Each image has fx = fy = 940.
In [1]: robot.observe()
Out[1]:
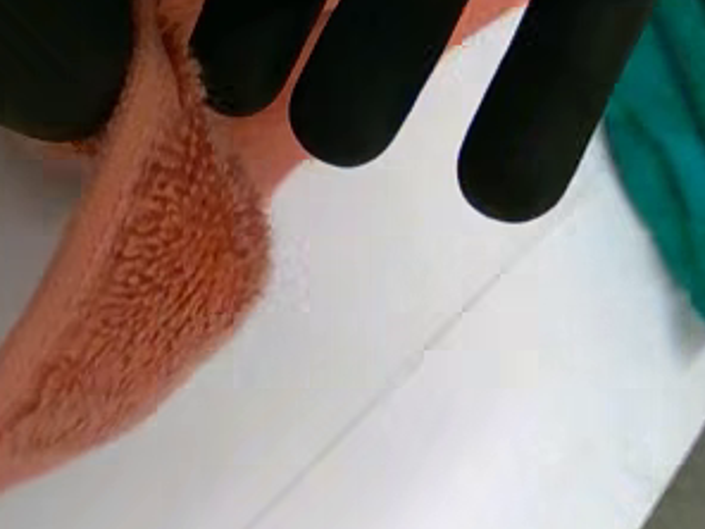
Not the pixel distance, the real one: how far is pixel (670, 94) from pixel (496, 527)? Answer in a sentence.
They're about 16.4 cm apart.
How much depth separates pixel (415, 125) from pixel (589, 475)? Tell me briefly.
6.1 cm behind.
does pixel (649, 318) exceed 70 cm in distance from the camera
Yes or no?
No.
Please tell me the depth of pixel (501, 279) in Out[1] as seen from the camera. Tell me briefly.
Approximately 33.2 cm.
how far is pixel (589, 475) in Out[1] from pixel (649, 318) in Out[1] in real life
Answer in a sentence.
I'd say 7.3 cm.
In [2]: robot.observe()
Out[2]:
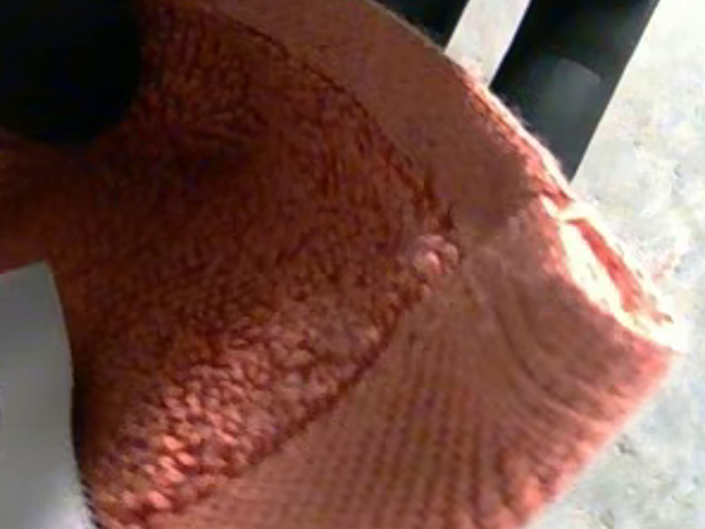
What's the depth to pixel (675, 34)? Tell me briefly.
81.4 cm.
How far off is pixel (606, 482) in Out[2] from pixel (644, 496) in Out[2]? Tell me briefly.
approx 2.9 cm
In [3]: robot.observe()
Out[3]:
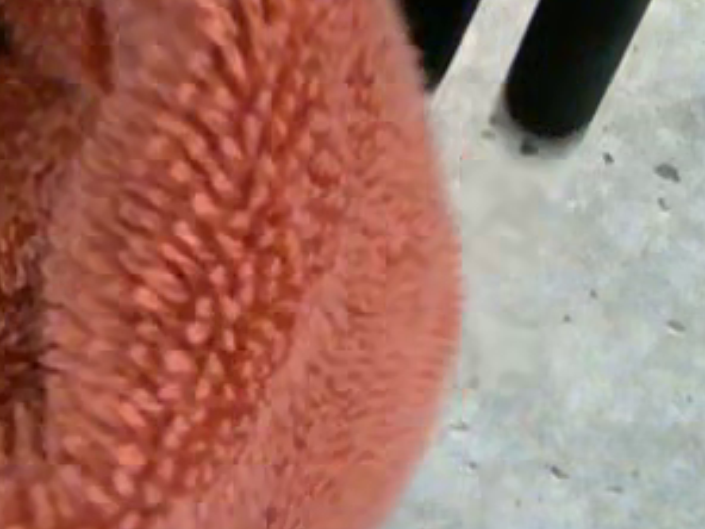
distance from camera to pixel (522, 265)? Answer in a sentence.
I'd estimate 51.6 cm.
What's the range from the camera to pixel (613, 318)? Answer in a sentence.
Its depth is about 51.9 cm.
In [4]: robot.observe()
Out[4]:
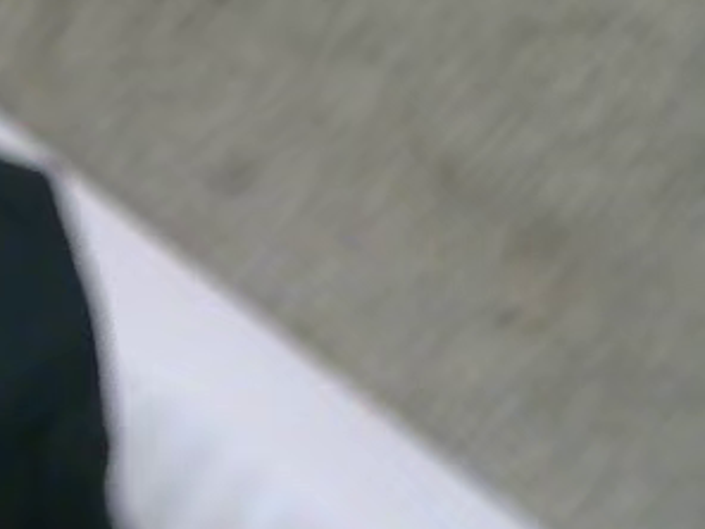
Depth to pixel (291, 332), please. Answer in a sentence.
It's about 66.4 cm away.
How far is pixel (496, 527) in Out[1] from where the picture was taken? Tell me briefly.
32.7 cm from the camera.
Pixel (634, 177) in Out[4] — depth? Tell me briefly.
60.5 cm or so.
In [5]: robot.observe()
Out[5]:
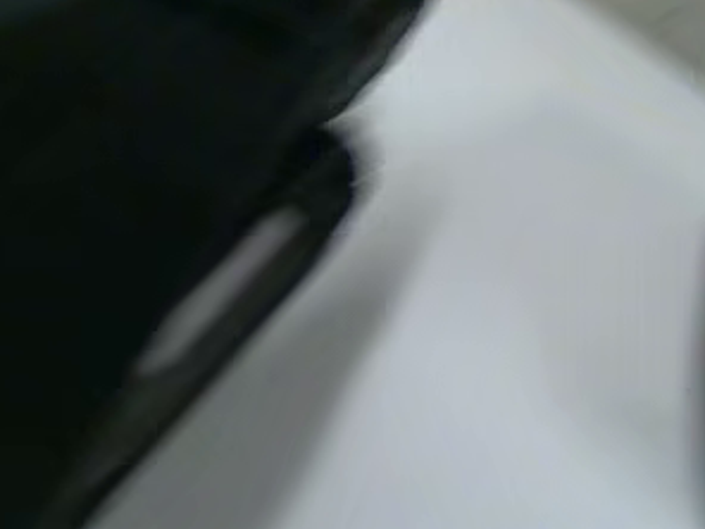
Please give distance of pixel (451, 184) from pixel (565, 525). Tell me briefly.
About 13.2 cm apart.
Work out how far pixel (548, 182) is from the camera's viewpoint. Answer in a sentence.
It's roughly 39.2 cm from the lens.
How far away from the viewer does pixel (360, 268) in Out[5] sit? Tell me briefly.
Close to 27.0 cm.
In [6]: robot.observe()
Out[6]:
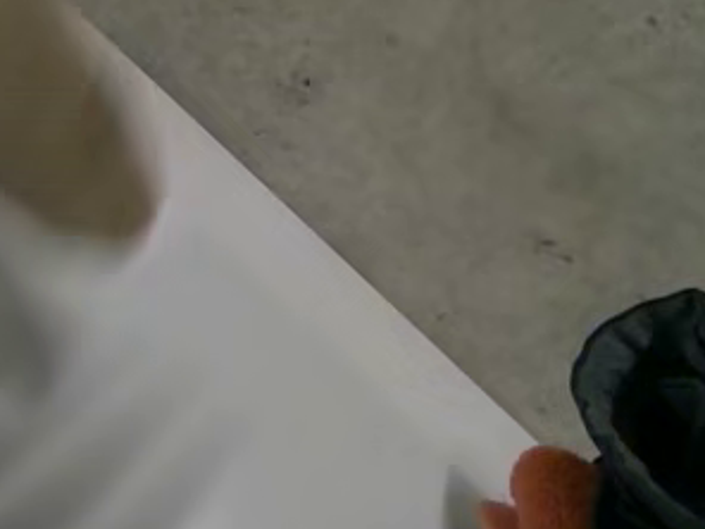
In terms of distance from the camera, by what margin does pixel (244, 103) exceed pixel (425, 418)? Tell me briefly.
Estimated 12.9 cm.
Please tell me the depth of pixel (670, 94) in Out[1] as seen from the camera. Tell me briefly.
35.1 cm, roughly.
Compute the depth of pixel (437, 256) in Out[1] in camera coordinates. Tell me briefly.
Somewhere near 30.9 cm.
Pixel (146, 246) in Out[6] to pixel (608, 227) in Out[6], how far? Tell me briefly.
Around 35.3 cm, point to point.
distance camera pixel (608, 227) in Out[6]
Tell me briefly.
Looks like 66.9 cm.
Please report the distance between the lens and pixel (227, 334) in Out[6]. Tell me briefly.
43.9 cm or so.
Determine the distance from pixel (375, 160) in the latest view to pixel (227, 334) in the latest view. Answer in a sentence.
That's roughly 27.6 cm.
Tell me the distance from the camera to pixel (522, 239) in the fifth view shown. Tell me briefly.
34.3 cm or so.
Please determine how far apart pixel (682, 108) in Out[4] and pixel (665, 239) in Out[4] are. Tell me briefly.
8.1 cm or so.
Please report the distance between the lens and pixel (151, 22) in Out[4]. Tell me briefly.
62.3 cm from the camera.
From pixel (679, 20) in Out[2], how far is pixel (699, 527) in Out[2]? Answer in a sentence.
My estimate is 40.8 cm.
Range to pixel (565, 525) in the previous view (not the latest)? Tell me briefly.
Roughly 24.6 cm.
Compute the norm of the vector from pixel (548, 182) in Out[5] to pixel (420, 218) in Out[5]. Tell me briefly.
About 10.1 cm.
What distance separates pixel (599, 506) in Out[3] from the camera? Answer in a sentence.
The depth is 52.2 cm.
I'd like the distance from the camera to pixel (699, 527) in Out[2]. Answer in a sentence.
It's about 77.4 cm away.
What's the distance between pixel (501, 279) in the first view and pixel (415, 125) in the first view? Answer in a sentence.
That's roughly 6.5 cm.
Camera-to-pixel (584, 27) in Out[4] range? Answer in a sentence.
The camera is 58.7 cm from pixel (584, 27) in Out[4].
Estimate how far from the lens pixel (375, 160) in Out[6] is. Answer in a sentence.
Pixel (375, 160) in Out[6] sits about 68.3 cm away.
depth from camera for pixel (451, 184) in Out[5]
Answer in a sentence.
That's 33.9 cm.
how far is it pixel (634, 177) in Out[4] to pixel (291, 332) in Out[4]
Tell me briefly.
Looks like 24.6 cm.
